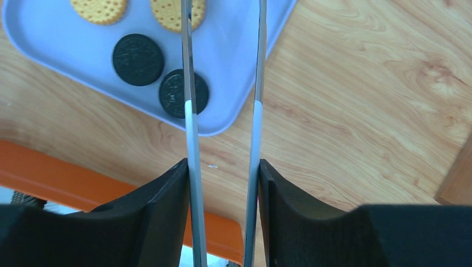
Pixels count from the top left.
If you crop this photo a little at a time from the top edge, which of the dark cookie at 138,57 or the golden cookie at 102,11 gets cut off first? the golden cookie
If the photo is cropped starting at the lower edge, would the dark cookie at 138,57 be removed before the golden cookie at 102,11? yes
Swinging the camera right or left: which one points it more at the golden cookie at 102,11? left
